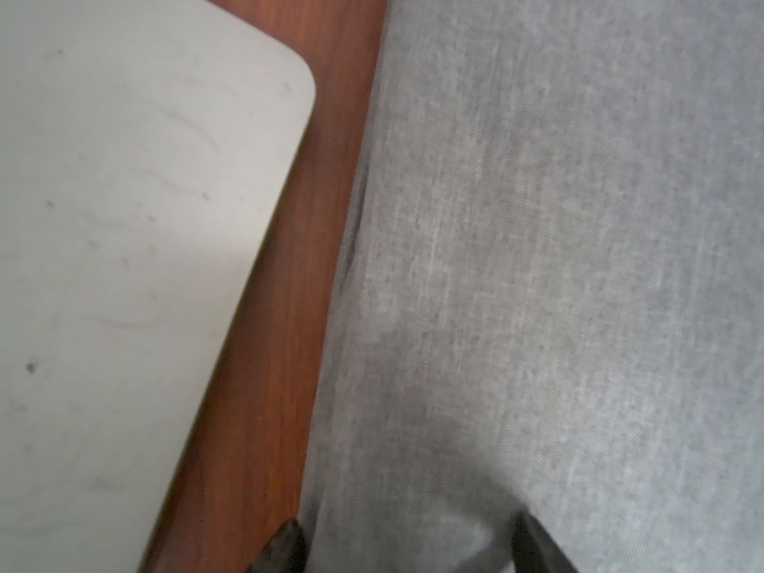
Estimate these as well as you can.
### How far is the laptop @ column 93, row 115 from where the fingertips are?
119 millimeters

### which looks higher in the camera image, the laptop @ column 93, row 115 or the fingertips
the laptop @ column 93, row 115

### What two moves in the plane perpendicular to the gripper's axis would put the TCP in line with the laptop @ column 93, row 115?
left by 74 millimeters; up by 86 millimeters

